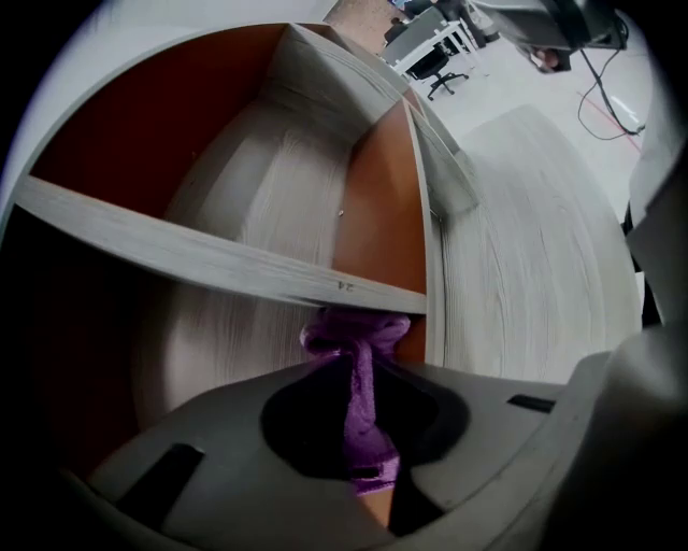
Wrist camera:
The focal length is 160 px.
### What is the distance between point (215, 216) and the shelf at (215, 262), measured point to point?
15.7 cm

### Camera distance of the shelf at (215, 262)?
4.0 cm

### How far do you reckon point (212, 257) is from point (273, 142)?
25.6 cm

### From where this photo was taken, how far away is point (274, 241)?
17.9 cm

